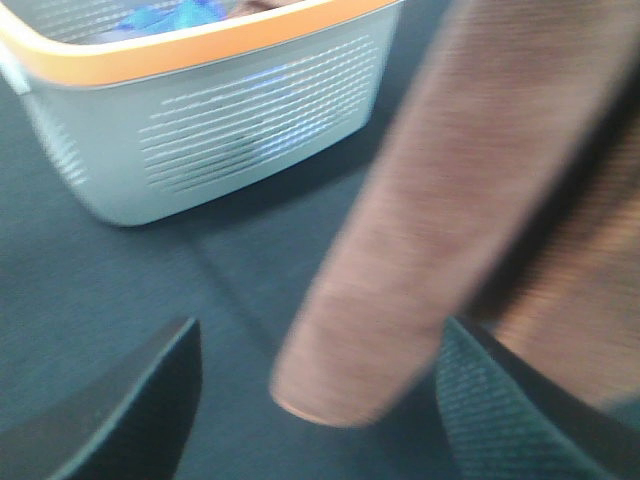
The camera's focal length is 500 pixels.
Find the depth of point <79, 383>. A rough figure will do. 0.36m.
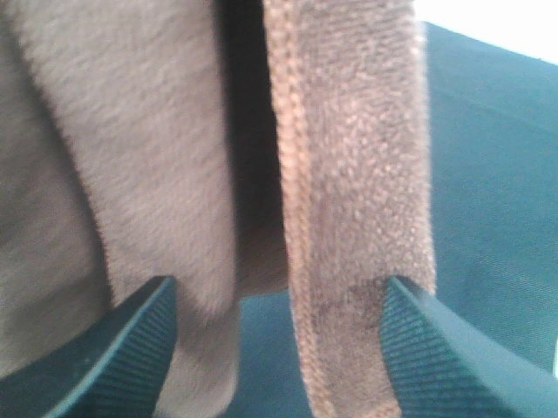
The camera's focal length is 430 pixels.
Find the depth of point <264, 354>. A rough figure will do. 0.36m.
